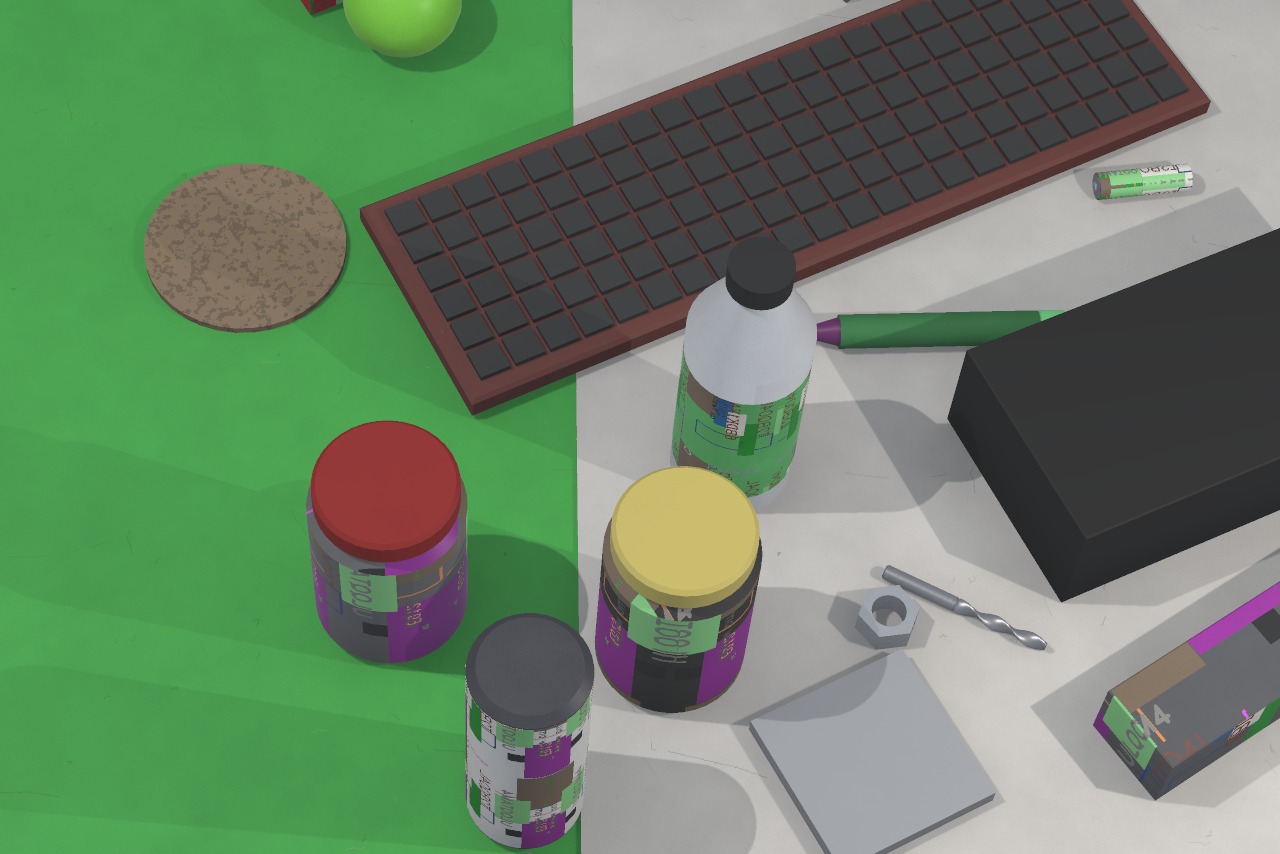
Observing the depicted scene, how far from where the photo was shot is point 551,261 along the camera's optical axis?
1.37 metres

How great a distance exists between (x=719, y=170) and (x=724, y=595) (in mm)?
307

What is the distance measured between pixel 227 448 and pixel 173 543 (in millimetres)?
57

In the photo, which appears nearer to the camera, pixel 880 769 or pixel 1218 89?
pixel 880 769

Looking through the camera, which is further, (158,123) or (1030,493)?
(158,123)

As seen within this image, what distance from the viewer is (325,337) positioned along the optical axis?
1.37m

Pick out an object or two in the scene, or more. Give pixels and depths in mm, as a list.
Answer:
- jar [388, 541]: 1182 mm
- battery [1142, 181]: 1425 mm

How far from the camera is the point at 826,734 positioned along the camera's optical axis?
1257 mm

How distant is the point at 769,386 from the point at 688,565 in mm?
101

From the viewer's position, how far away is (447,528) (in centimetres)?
119.6

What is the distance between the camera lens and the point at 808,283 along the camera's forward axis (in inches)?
54.98

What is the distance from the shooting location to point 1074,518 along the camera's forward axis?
4.132 feet

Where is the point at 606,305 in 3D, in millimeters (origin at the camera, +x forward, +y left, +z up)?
(1366, 17, 60)

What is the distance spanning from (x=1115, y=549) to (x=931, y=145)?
0.846ft

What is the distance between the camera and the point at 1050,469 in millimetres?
1272

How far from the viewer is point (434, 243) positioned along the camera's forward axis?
4.516 ft

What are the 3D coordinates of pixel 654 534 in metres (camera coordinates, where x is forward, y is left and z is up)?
(1.181, -0.006, -0.046)
